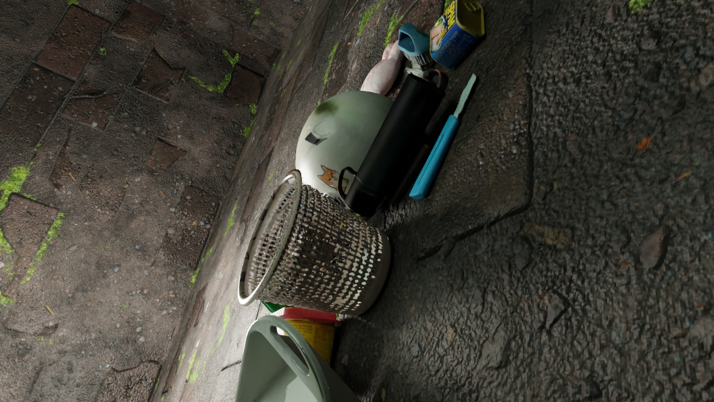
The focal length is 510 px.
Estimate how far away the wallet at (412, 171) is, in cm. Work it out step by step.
Edge pixels: (429, 137), (388, 207)
Physical span across the line of sight ≈ 14.1 cm
Span in the image = √((429 - 388)² + (207 - 137)²) = 81 px
Distance = focal length · physical span / span in the image = 510 · 14.1 / 81 = 88.8 cm
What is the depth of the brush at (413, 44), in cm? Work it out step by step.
Edge pixels: (412, 23), (412, 62)
Physical span across the line of sight ≈ 7.6 cm
Span in the image = 62 - 23 = 39 px
Distance = focal length · physical span / span in the image = 510 · 7.6 / 39 = 99.4 cm
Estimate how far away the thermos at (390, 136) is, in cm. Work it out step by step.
Edge pixels: (441, 72), (350, 208)
Physical span across the line of sight ≈ 27.4 cm
Span in the image = √((441 - 350)² + (208 - 72)²) = 164 px
Distance = focal length · physical span / span in the image = 510 · 27.4 / 164 = 85.2 cm
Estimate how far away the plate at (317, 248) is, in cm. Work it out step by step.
Edge pixels: (282, 255), (362, 255)
Physical span across the line of sight ≈ 15.8 cm
Span in the image = 362 - 282 = 80 px
Distance = focal length · physical span / span in the image = 510 · 15.8 / 80 = 100.7 cm
